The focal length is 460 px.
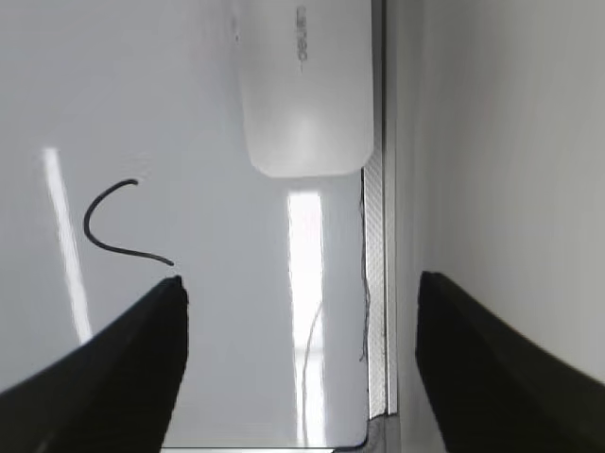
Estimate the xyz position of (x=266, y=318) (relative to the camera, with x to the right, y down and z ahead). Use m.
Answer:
(-0.023, 0.067, 0.283)

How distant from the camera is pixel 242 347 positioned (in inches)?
11.37

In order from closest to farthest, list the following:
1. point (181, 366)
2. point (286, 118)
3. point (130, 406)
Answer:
point (130, 406), point (181, 366), point (286, 118)

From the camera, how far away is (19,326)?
297 millimetres

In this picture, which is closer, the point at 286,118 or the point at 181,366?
the point at 181,366

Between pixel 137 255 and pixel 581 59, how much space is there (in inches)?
10.45

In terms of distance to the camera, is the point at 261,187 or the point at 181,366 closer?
the point at 181,366

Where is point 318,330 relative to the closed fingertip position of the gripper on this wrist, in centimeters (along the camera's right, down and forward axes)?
(0.9, 4.9, 16.1)

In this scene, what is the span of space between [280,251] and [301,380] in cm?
8.6

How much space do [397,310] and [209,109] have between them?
160mm

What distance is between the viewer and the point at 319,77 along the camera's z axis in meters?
0.224

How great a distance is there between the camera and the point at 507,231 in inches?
10.40

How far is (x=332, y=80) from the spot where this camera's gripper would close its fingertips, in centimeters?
13.5

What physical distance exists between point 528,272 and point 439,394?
19.2 centimetres

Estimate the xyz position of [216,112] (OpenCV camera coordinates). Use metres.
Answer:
(-0.048, -0.053, 0.253)

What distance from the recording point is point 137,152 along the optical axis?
262 millimetres

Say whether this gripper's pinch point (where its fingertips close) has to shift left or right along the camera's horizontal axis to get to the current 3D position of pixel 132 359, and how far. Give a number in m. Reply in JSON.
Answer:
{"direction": "left", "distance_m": 0.030}

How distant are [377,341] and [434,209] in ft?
0.280

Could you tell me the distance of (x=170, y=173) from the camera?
264 mm

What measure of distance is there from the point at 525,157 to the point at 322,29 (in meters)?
0.129

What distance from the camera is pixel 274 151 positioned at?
0.773 feet

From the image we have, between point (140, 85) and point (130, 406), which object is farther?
point (140, 85)

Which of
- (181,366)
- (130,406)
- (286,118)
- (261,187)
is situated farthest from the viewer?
(261,187)

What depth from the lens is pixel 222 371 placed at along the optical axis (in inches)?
11.58

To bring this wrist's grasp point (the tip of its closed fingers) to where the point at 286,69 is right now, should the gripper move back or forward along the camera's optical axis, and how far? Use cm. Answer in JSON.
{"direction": "forward", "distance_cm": 10.4}

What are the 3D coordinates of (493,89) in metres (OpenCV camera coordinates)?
(0.099, -0.063, 0.245)

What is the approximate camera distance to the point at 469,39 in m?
0.239
